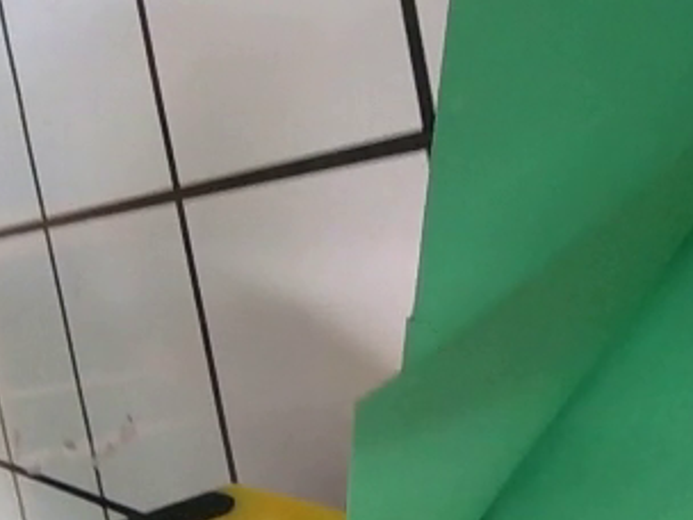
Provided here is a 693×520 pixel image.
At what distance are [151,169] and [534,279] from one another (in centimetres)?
13.8

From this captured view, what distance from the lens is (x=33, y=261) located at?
0.341 meters

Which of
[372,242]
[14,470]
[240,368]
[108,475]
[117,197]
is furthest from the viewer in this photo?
[14,470]

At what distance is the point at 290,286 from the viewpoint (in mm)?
208

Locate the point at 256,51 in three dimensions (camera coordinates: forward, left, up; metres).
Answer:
(0.201, 0.019, 0.046)

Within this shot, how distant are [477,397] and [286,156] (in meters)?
0.078

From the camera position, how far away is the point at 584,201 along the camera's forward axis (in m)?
0.137

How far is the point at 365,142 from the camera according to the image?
6.97 inches

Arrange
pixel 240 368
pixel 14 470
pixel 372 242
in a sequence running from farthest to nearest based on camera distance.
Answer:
pixel 14 470 → pixel 240 368 → pixel 372 242

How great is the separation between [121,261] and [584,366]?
172 mm

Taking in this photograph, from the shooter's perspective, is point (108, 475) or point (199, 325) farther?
point (108, 475)

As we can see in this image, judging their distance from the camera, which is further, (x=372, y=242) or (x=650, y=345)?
(x=372, y=242)

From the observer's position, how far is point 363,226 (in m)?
0.183

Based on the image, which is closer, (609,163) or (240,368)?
(609,163)

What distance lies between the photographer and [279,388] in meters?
0.221

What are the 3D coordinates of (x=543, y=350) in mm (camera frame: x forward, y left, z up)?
(143, -32, -14)

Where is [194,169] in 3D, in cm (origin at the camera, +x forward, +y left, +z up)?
(23.2, 3.8, 2.3)

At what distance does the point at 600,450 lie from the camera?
0.144 meters

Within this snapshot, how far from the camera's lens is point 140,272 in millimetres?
269

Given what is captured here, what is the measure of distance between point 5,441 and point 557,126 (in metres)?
0.342

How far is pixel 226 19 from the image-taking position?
0.208 metres

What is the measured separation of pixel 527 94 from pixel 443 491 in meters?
0.068

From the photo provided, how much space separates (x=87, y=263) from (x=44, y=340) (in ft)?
0.201
